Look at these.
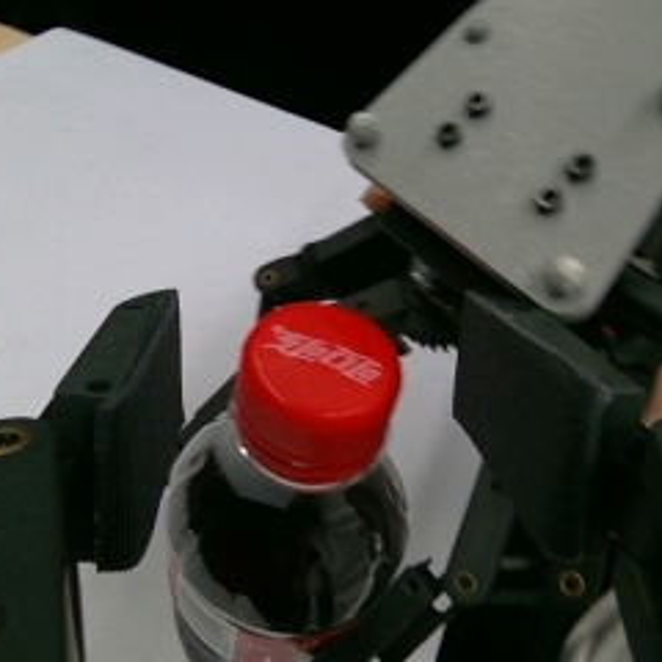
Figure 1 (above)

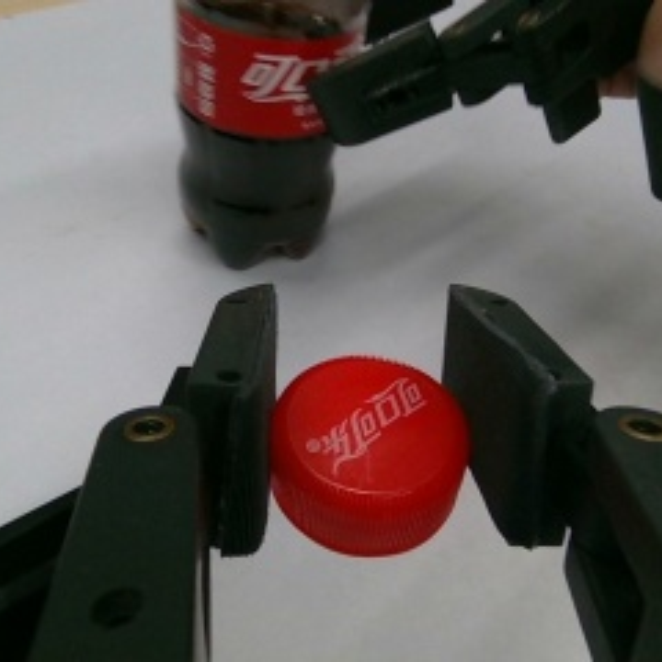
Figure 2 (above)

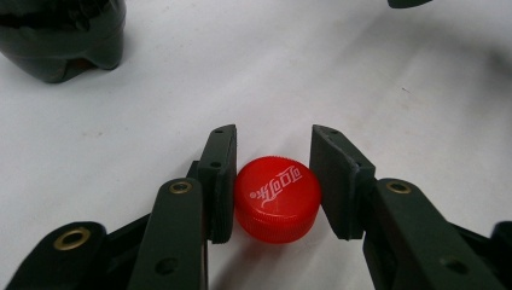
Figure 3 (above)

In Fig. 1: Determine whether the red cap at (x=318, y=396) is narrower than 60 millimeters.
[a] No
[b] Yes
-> [b]
